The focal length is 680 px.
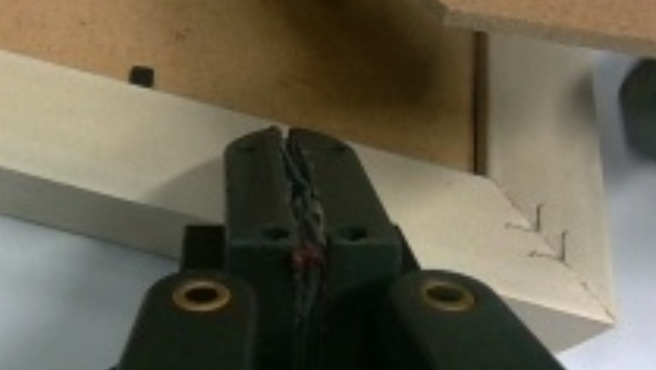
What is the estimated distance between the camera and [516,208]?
12.6cm

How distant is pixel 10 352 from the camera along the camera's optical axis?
109 mm

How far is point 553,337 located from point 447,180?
0.031m

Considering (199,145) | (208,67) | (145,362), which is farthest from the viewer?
(208,67)

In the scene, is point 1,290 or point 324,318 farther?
point 1,290

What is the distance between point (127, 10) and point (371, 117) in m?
0.057

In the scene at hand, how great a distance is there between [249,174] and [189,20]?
0.068 meters

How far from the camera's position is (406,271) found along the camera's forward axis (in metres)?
0.084

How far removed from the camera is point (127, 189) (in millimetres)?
102

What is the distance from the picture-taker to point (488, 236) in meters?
0.118

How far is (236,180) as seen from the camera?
9.0 cm

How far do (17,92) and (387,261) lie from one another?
7.5cm

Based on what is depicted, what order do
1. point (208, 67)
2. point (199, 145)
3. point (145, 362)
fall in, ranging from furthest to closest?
point (208, 67)
point (199, 145)
point (145, 362)

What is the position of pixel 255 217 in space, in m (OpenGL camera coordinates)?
(-0.009, -0.004, -0.082)

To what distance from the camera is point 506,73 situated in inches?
6.41

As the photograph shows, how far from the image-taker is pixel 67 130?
0.373ft

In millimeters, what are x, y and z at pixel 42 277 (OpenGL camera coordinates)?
(-51, -17, -116)

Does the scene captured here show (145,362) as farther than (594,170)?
No

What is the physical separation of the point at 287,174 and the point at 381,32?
0.081 metres

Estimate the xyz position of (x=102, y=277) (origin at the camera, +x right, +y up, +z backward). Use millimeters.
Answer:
(-41, -17, -119)

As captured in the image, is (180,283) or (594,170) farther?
(594,170)

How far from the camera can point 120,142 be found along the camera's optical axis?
0.346 feet

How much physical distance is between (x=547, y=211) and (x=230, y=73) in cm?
6.6
